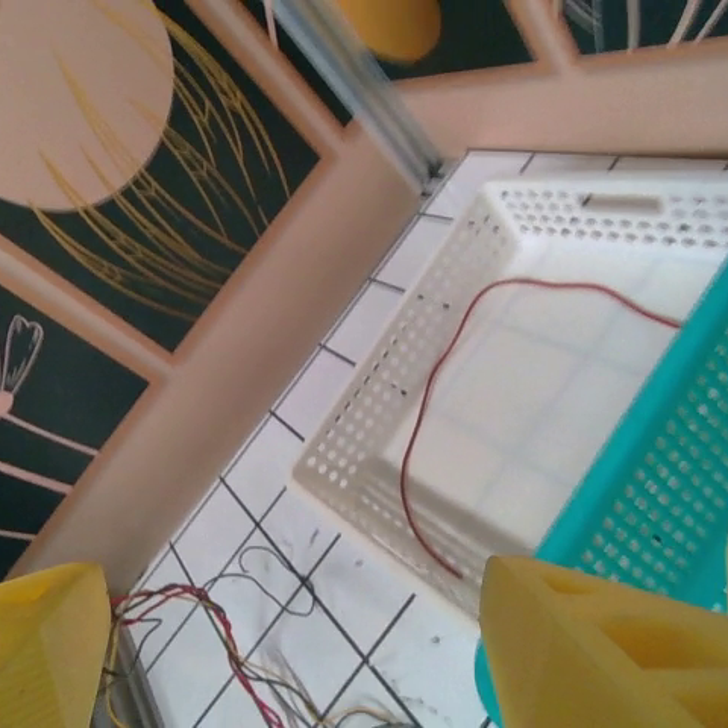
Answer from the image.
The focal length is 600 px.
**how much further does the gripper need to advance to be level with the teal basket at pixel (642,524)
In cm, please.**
About 18.9 cm, forward only.

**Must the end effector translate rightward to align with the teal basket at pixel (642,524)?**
Yep

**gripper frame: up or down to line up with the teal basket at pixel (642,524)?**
Shift down.

